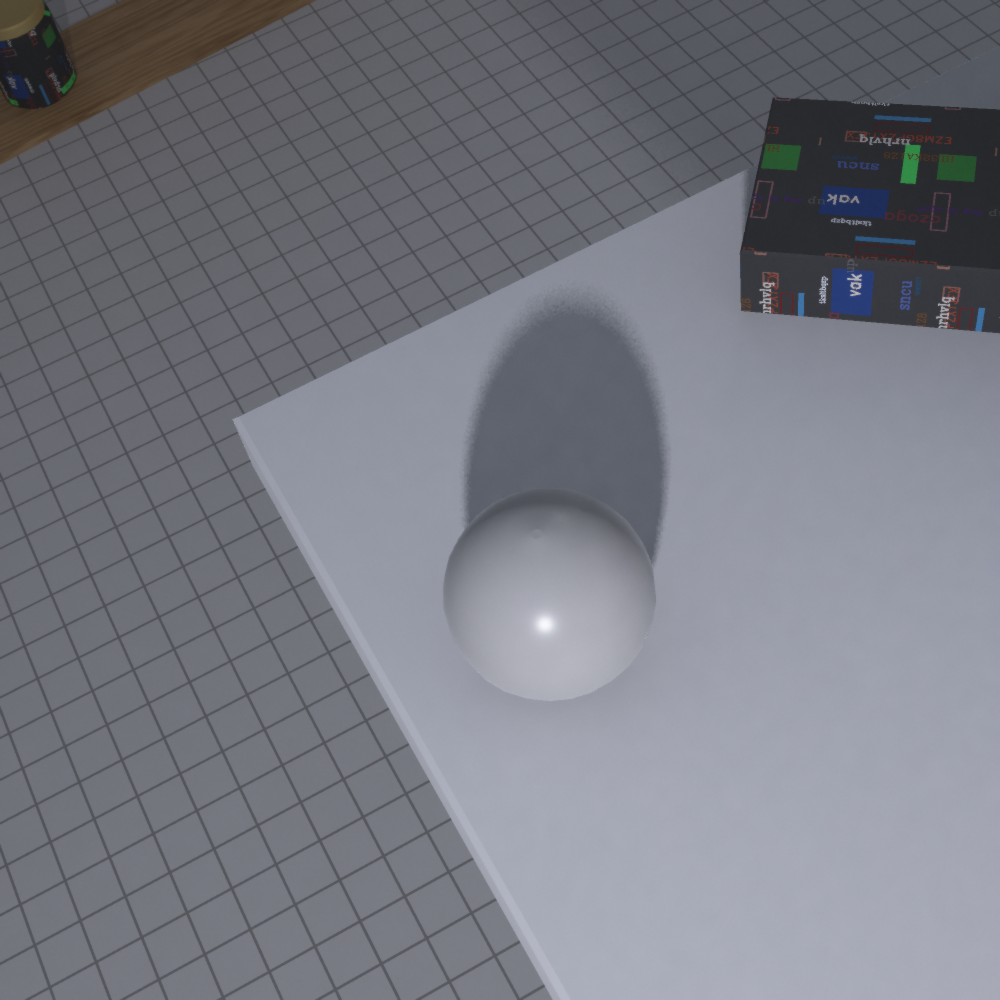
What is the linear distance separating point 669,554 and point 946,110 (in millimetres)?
177

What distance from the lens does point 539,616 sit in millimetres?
400

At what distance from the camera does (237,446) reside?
151.2 cm

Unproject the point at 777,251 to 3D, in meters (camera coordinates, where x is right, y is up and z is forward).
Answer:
(0.085, 0.076, 0.489)

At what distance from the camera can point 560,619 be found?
0.400m

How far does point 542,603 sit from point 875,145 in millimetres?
208

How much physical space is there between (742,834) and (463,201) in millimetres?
1317

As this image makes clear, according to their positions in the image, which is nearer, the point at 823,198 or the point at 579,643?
the point at 579,643

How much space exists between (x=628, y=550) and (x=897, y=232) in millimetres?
149

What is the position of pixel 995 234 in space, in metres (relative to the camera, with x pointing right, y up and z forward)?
(0.149, 0.080, 0.481)

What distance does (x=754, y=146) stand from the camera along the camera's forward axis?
165.2 cm

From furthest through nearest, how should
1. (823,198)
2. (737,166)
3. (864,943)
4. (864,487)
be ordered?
(737,166), (823,198), (864,487), (864,943)

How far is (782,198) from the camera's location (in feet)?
1.645

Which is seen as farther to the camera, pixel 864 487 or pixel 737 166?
pixel 737 166

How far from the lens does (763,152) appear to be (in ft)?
1.688

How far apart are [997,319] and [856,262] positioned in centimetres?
4.8

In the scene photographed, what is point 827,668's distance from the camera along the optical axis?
1.428 feet

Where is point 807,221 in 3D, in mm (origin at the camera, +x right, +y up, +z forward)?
(95, 86, 494)

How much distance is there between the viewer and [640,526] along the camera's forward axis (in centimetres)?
47.1

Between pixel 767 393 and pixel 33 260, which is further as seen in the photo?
pixel 33 260

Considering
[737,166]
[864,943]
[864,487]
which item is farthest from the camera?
[737,166]

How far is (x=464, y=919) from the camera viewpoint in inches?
47.65

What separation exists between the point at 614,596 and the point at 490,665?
1.46 inches
